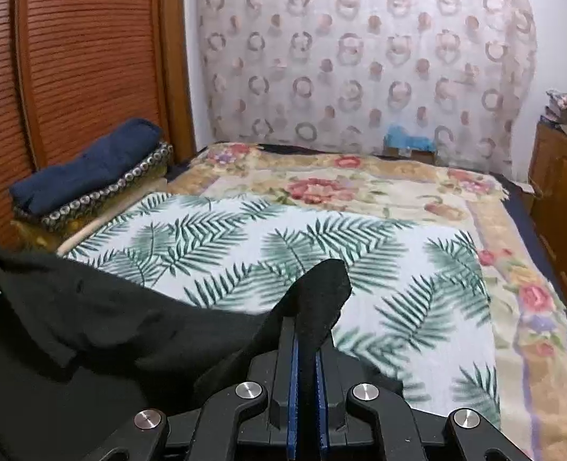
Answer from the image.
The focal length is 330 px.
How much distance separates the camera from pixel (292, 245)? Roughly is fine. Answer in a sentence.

Pixel (292, 245) is at a depth of 40 cm.

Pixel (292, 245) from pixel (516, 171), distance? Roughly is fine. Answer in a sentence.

The vector from pixel (292, 245) to pixel (516, 171) has a length of 206 cm.

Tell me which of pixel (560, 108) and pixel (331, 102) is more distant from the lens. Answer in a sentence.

Between pixel (560, 108) and pixel (331, 102), the one lying at greater depth is pixel (331, 102).

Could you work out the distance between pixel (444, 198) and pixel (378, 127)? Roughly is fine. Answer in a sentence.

distance from pixel (444, 198) to pixel (378, 127) is roughly 102 cm

